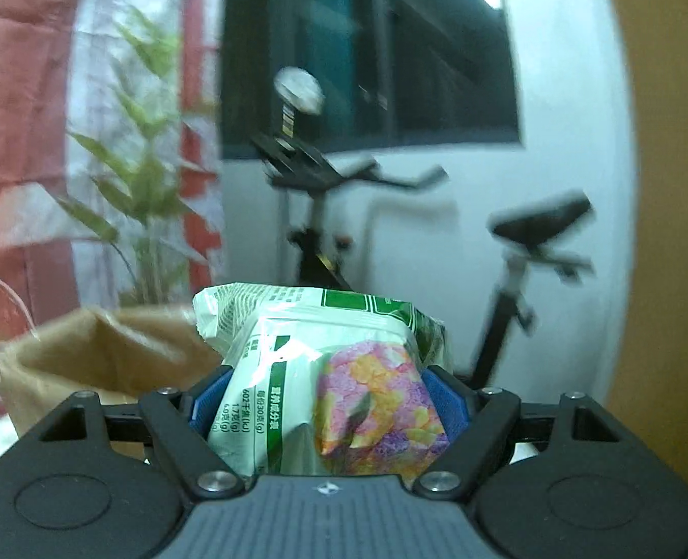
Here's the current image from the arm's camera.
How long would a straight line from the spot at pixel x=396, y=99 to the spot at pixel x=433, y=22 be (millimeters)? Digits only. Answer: 341
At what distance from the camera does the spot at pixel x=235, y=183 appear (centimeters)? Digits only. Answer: 139
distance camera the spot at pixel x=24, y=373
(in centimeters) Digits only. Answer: 24
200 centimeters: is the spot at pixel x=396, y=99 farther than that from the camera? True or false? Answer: false
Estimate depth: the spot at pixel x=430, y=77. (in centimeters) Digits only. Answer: 119
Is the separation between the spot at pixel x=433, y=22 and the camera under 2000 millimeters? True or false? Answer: true
